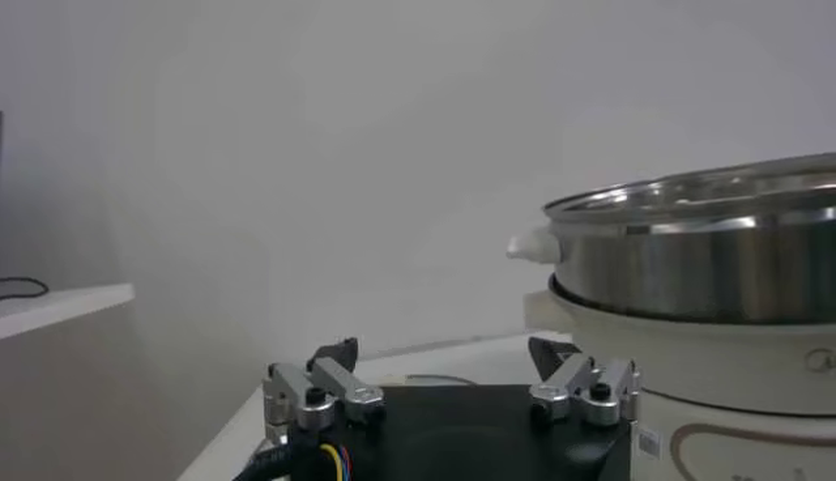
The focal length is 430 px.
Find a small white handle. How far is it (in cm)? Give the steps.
Position in the image: (533, 245)
Opposite edges: (508, 244), (558, 244)
Span in pixels = 558 - 508 = 50 px
Actual span ≈ 4.2 cm
Depth = focal length · actual span / span in pixels = 430 · 4.2 / 50 = 36.1 cm
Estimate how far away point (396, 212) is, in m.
0.677
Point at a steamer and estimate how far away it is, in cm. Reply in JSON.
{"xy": [699, 248], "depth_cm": 24.9}
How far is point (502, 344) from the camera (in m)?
0.683
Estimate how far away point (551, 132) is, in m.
0.658
